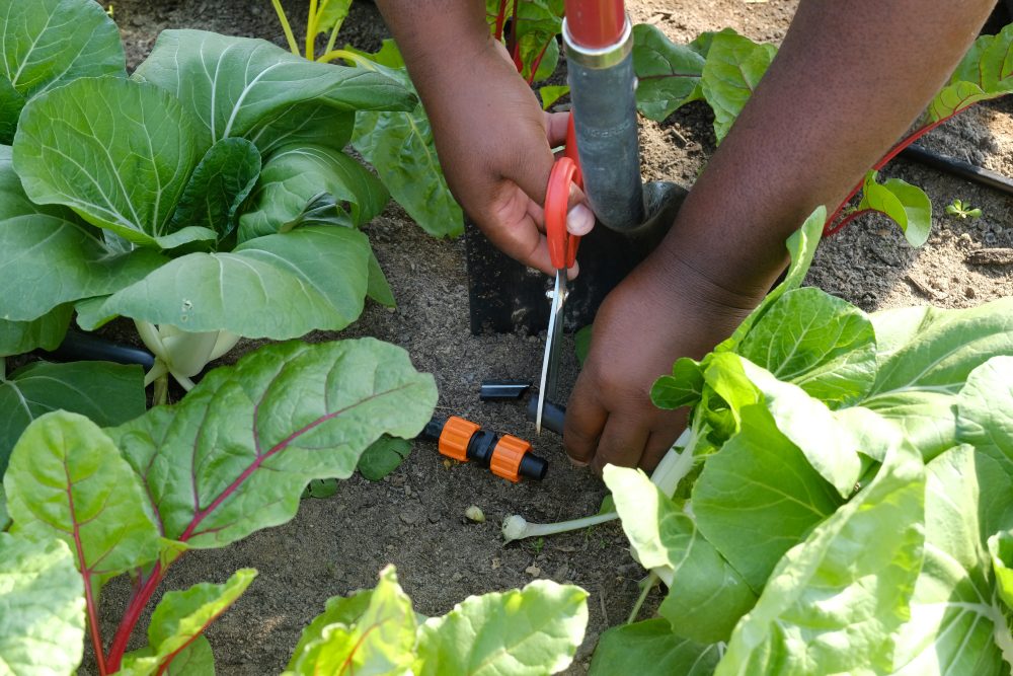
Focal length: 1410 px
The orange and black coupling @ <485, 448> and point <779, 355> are 0.209m apart.
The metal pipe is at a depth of 0.674m.
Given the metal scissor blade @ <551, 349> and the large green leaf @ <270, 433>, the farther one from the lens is the metal scissor blade.
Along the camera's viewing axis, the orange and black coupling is 0.829m out.
